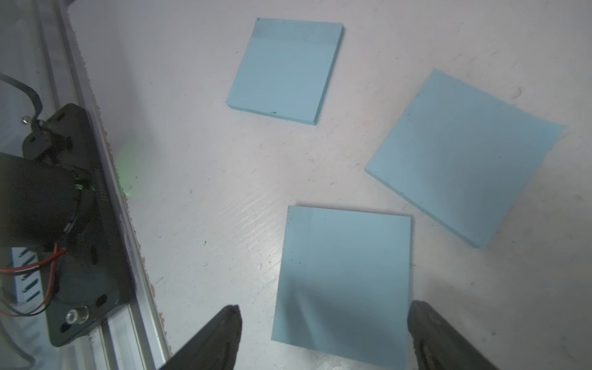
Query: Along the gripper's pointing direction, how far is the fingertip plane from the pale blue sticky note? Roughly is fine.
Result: 3 cm.
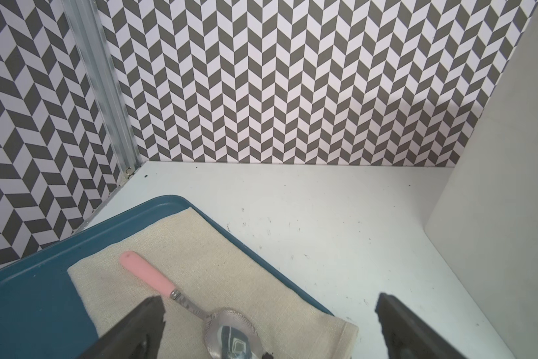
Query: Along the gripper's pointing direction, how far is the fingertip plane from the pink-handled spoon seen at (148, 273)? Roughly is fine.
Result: 11 cm.
